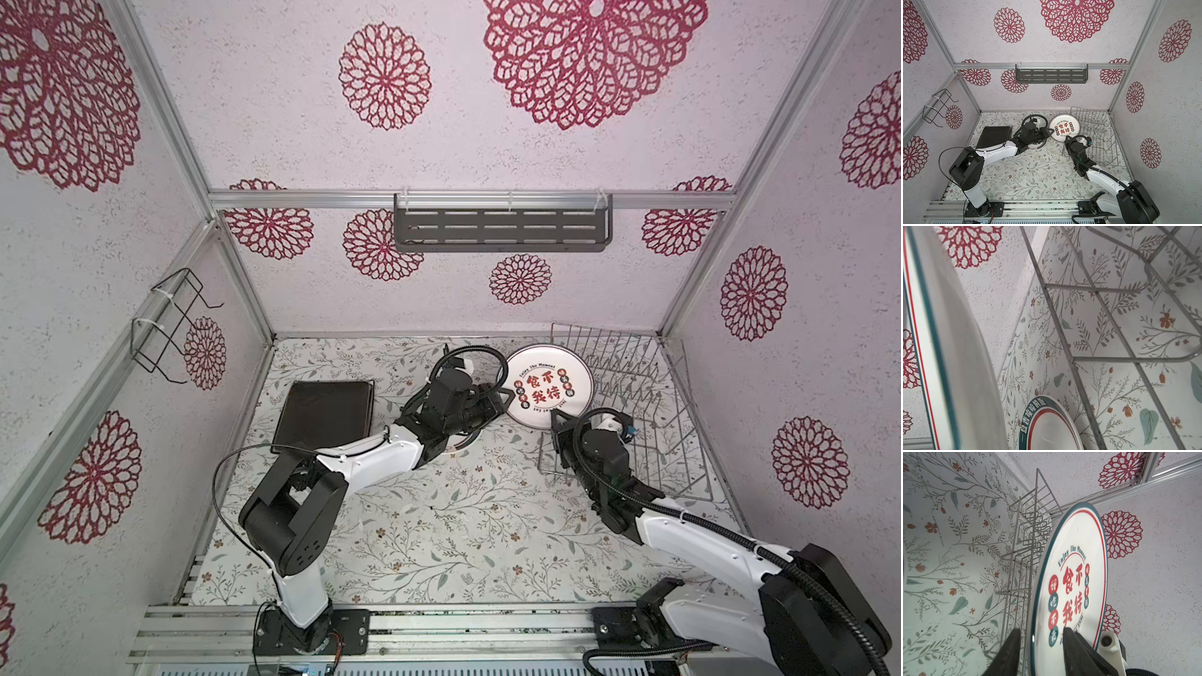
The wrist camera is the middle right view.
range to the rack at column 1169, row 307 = 23.7 cm
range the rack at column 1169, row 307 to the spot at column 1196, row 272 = 3.2 cm
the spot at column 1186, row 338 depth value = 22.1 cm
